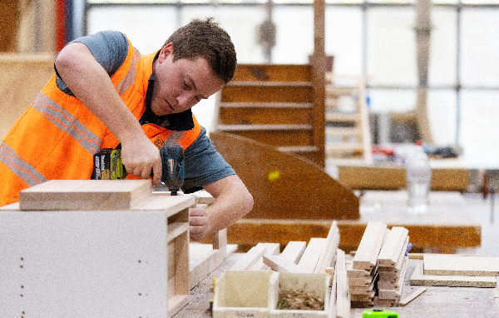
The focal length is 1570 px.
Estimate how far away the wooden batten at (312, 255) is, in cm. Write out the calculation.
Endpoints: (325, 238), (308, 272)
True size ~ 10.2 cm
Apparent size = sqrt((325 - 308)**2 + (272 - 238)**2) = 38 px
Depth = focal length * true size / apparent size = 1570 * 10.2 / 38 = 421.4 cm
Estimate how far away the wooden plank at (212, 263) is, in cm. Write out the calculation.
Endpoints: (189, 248), (237, 248)
True size ~ 12.8 cm
Apparent size = 237 - 189 = 48 px
Depth = focal length * true size / apparent size = 1570 * 12.8 / 48 = 418.7 cm
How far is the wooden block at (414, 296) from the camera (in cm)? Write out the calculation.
Endpoints: (399, 305), (426, 287)
True size ~ 8.2 cm
Apparent size = sqrt((426 - 399)**2 + (305 - 287)**2) = 32 px
Depth = focal length * true size / apparent size = 1570 * 8.2 / 32 = 402.3 cm
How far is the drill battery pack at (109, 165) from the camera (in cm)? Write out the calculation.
Endpoints: (92, 174), (127, 174)
True size ~ 8.6 cm
Apparent size = 127 - 92 = 35 px
Depth = focal length * true size / apparent size = 1570 * 8.6 / 35 = 385.8 cm
